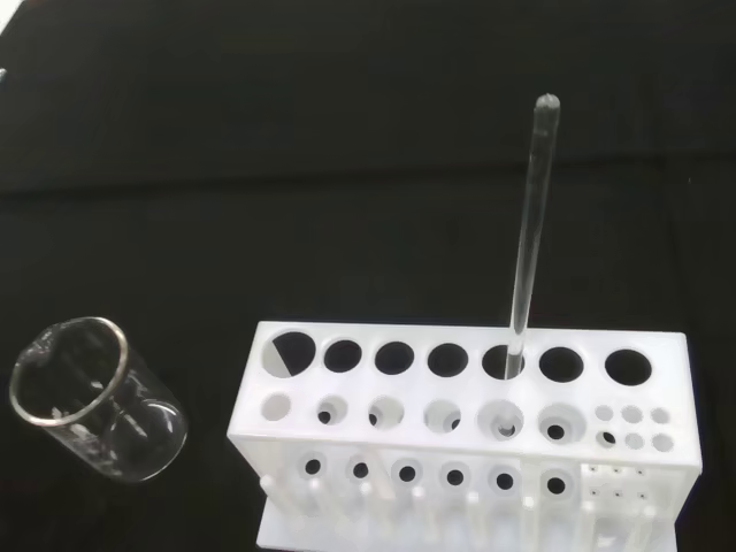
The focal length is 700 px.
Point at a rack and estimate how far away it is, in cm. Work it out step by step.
Pixel: (473, 437)
Endpoints: (227, 434), (699, 445)
Size in pixels = √((699 − 227)² + (445 − 434)²) = 472 px
Real size ≈ 22.6 cm
Distance = focal length × real size / size in pixels = 700 × 22.6 / 472 = 33.5 cm
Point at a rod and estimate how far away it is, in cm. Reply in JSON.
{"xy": [528, 231], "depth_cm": 28.7}
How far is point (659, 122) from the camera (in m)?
0.565
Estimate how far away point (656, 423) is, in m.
0.326
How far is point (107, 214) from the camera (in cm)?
61.0
